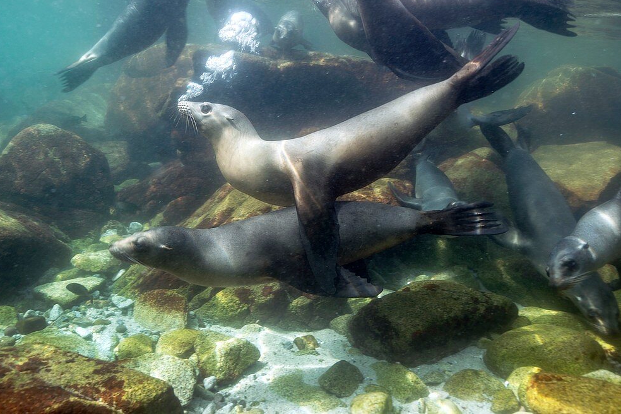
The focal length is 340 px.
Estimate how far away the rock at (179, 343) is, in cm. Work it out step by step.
Endpoints: (156, 343), (195, 343)
Actual size ≈ 35.7 cm
Size in pixels = 195 − 156 = 39 px
Depth = focal length × actual size ÷ size in pixels = 340 × 35.7 ÷ 39 = 311.2 cm
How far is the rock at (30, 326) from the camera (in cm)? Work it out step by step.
Endpoints: (16, 328), (46, 320)
Actual size ≈ 32.1 cm
Size in pixels = √((46 − 16)² + (328 − 320)²) = 31 px
Depth = focal length × actual size ÷ size in pixels = 340 × 32.1 ÷ 31 = 352.1 cm
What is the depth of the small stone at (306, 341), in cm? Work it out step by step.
Endpoints: (294, 343), (318, 341)
Actual size ≈ 22.6 cm
Size in pixels = √((318 − 294)² + (343 − 341)²) = 24 px
Depth = focal length × actual size ÷ size in pixels = 340 × 22.6 ÷ 24 = 320.2 cm
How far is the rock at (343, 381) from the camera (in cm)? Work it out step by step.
Endpoints: (327, 393), (355, 366)
Actual size ≈ 30.2 cm
Size in pixels = √((355 − 327)² + (393 − 366)²) = 39 px
Depth = focal length × actual size ÷ size in pixels = 340 × 30.2 ÷ 39 = 263.3 cm
